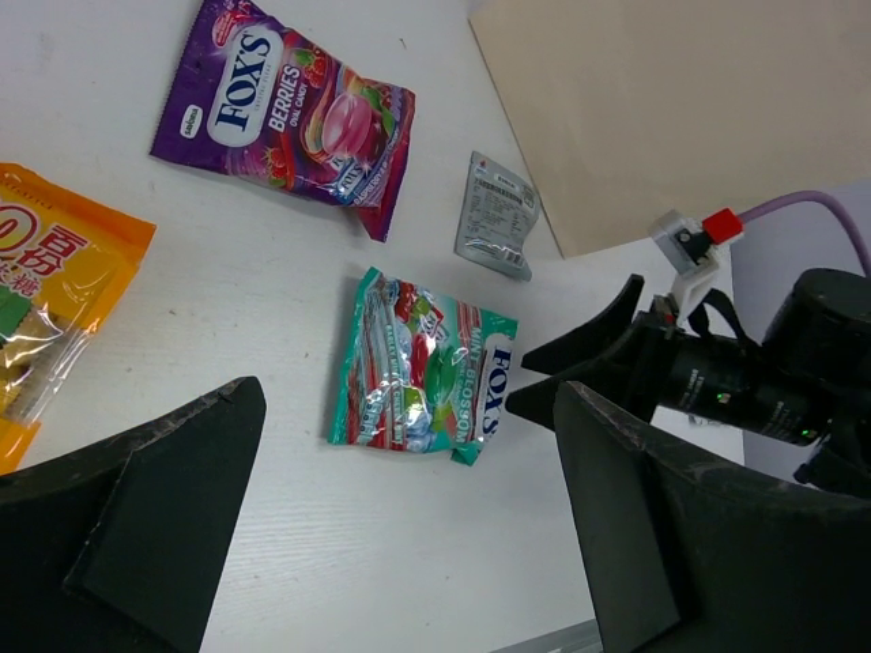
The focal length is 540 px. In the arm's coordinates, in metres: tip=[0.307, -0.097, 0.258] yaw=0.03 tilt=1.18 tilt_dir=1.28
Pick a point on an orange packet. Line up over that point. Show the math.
Orange packet: at (71, 250)
Where the gripper would land: (189, 414)
Offset right in the image ~ -0.076 m
Offset up in the image ~ 0.075 m
Image right, in the arm's axes = (cos(yaw), sin(yaw)) = (cos(0.03), sin(0.03)) = (1.000, 0.030)
Image up, in the arm's axes = (-sin(yaw), cos(yaw)) = (-0.030, 1.000)
Move = offset right * image right + offset up * image up = -0.076 * (1.000, 0.030) + 0.075 * (-0.030, 1.000) = (-0.078, 0.073) m
Target = tip + move = (0.307, -0.097) + (-0.078, 0.073) = (0.229, -0.024) m
Distance to move = sqrt((-0.078)**2 + 0.073**2) = 0.107 m
Already lined up (within 0.02 m)? 0.107 >= 0.02, so no
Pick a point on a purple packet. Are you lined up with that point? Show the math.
Purple packet: at (264, 109)
Where the gripper would land: (189, 414)
Offset right in the image ~ 0.023 m
Offset up in the image ~ 0.205 m
Image right, in the arm's axes = (cos(yaw), sin(yaw)) = (cos(0.03), sin(0.03)) = (1.000, 0.030)
Image up, in the arm's axes = (-sin(yaw), cos(yaw)) = (-0.030, 1.000)
Move = offset right * image right + offset up * image up = 0.023 * (1.000, 0.030) + 0.205 * (-0.030, 1.000) = (0.017, 0.206) m
Target = tip + move = (0.307, -0.097) + (0.017, 0.206) = (0.324, 0.109) m
Distance to move = sqrt(0.017**2 + 0.206**2) = 0.207 m
Lined up (within 0.02 m)? 0.207 >= 0.02, so no
